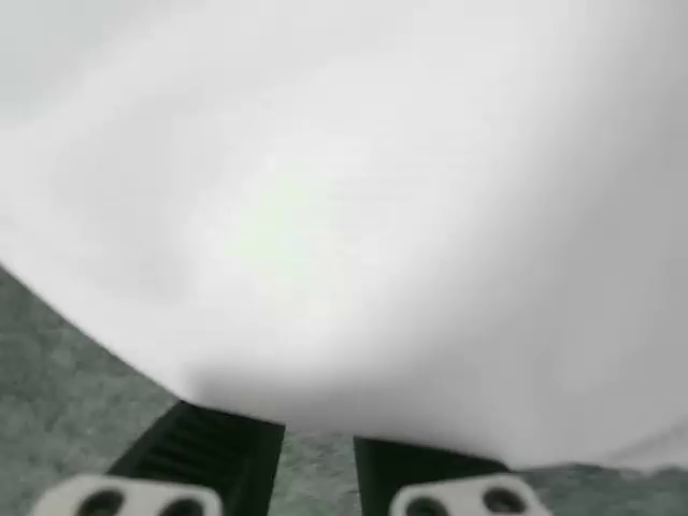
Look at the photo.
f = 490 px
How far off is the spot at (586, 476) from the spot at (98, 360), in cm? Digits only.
15.6
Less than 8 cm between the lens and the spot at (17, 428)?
no
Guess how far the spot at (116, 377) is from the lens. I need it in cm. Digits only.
14.6
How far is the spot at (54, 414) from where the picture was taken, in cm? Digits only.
15.8
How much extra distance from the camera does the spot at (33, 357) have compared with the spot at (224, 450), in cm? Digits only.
3.5
